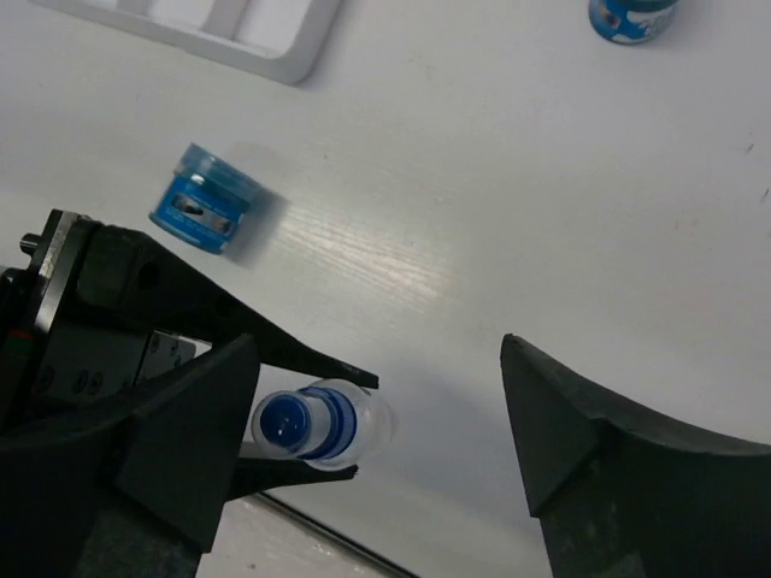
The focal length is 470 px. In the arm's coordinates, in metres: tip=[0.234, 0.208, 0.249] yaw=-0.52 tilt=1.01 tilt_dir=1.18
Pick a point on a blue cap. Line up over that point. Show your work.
Blue cap: pixel (284, 420)
Spot straight below the gripper: (452, 346)
Error right in the picture ~ -0.026 m
Error up in the picture ~ -0.023 m
Picture right, in the arm's axes = (cos(yaw), sin(yaw)) = (cos(-0.52), sin(-0.52)) = (0.868, -0.497)
Picture up, in the arm's axes = (-sin(yaw), cos(yaw)) = (0.497, 0.868)
Move = error right * picture right + error up * picture up = -0.026 * (0.868, -0.497) + (-0.023) * (0.497, 0.868) = (-0.034, -0.007) m
Goal = tip + move = (0.234, 0.208) + (-0.034, -0.007) = (0.200, 0.201) m
Distance to move = sqrt((-0.034)**2 + (-0.007)**2) = 0.035 m
Lined up to begin with (within 0.02 m)? 0.035 >= 0.02, so no
